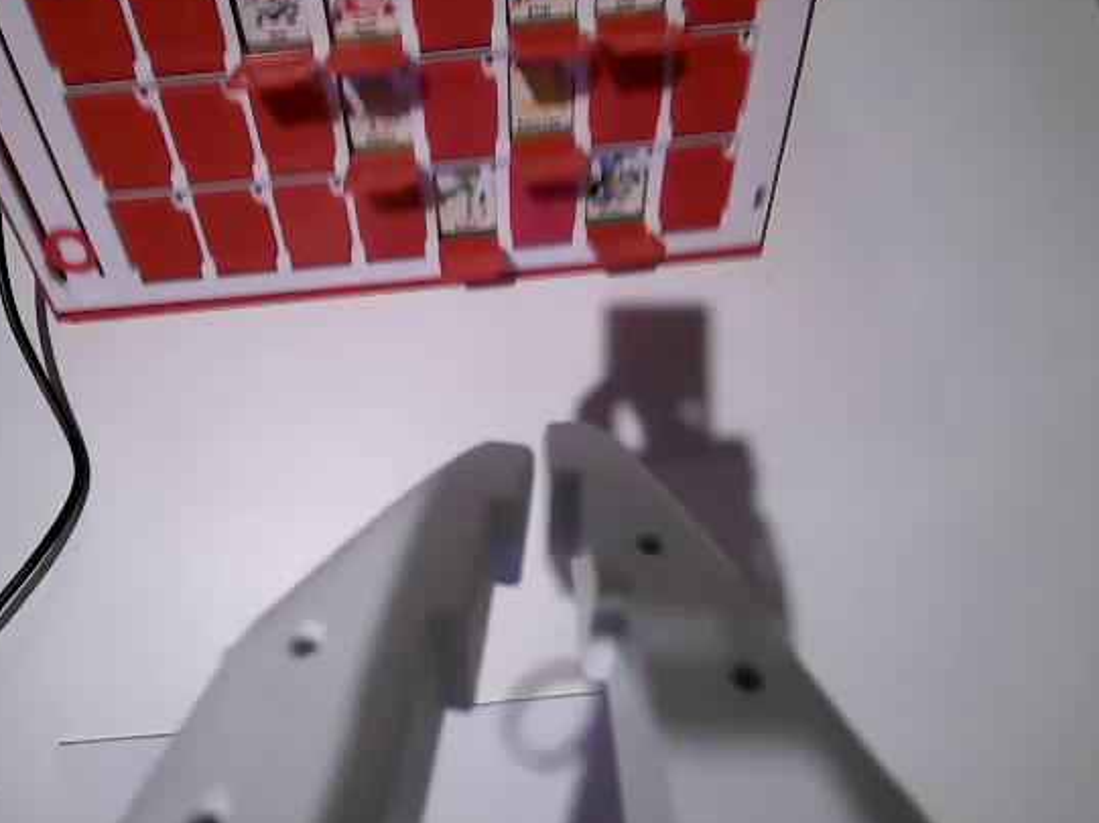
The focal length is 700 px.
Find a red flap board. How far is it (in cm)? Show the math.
Position in the image: (76, 7)
Opposite edges: (42, 37), (121, 10)
Apparent size = √((121 − 42)² + (37 − 10)²) = 83 px
True size ≈ 2.8 cm
Depth = focal length × true size ÷ apparent size = 700 × 2.8 ÷ 83 = 23.6 cm
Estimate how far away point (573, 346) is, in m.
0.309
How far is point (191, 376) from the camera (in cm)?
30.7
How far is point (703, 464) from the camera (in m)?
0.301
